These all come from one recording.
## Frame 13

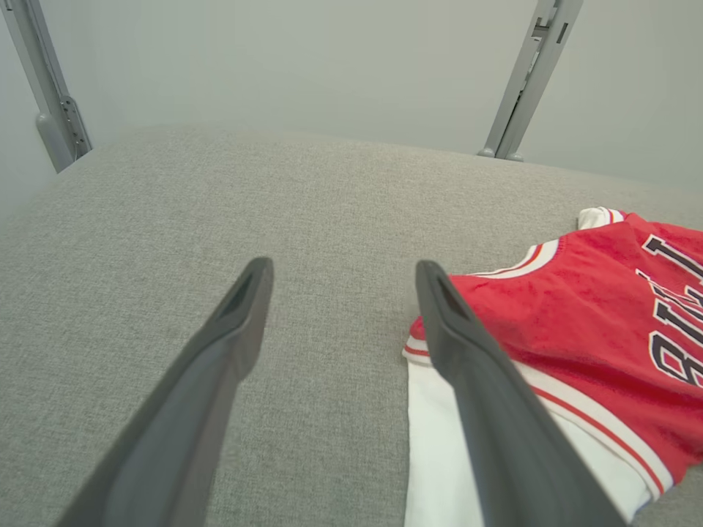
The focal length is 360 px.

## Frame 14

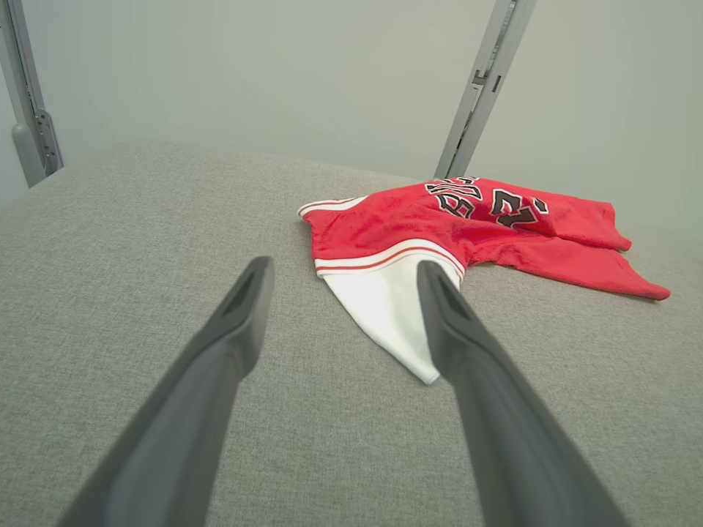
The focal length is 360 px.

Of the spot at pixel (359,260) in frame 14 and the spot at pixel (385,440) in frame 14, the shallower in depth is the spot at pixel (385,440) in frame 14.
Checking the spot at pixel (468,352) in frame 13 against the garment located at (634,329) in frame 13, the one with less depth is the spot at pixel (468,352) in frame 13.
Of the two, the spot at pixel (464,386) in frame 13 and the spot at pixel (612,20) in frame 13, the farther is the spot at pixel (612,20) in frame 13.
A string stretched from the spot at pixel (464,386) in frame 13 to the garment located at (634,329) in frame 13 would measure 20.8 centimeters.
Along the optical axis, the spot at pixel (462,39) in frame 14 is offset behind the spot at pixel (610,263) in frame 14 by 30.4 centimeters.
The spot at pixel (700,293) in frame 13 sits 25.5 centimeters from the camera.
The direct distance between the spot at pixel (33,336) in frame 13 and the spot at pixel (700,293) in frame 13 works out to 44.6 centimeters.
